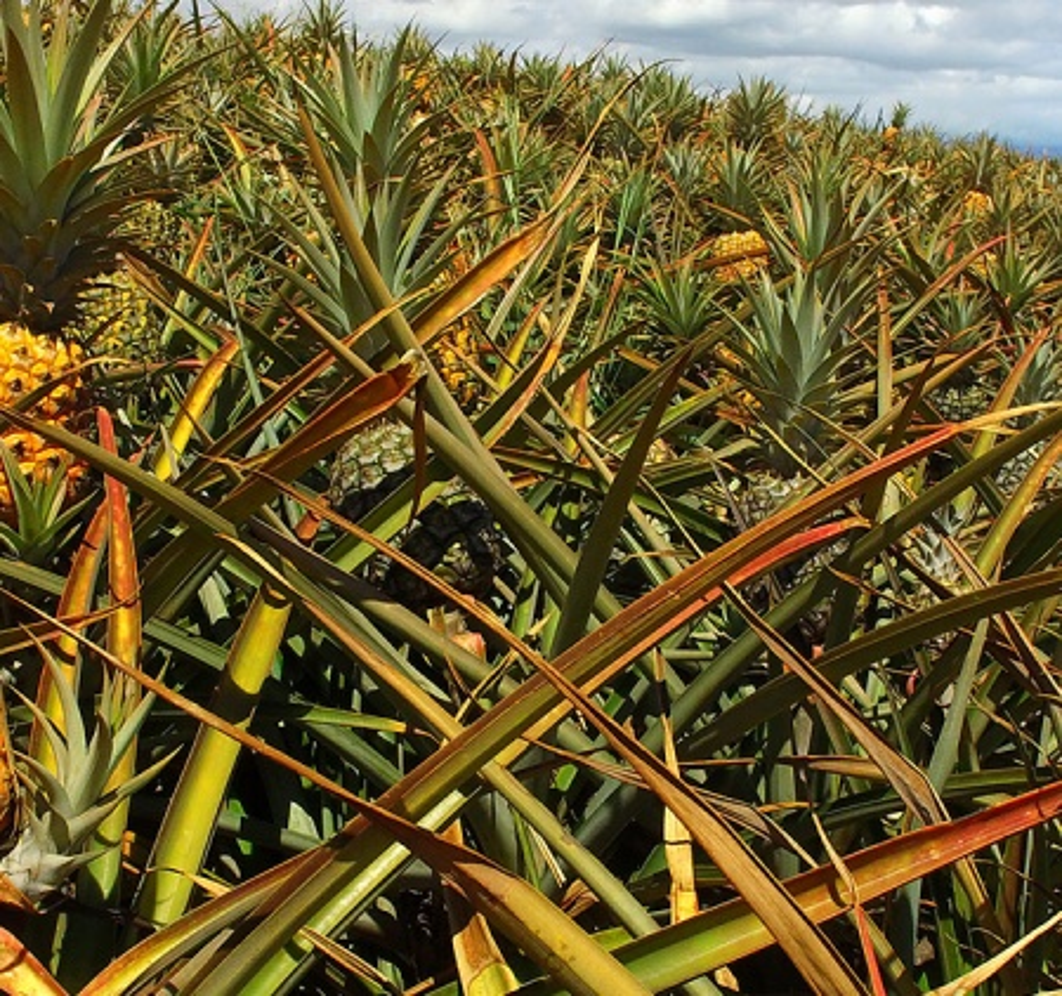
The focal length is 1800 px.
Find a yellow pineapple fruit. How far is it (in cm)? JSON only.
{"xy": [459, 362], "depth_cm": 197.9}
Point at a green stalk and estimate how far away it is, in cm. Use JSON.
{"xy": [211, 763], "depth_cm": 132.4}
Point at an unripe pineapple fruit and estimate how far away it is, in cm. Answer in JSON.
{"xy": [121, 319], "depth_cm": 191.2}
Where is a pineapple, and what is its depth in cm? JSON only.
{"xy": [789, 400], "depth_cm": 180.8}
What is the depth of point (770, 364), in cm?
180.8
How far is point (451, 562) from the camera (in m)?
1.686
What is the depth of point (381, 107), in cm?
184.5
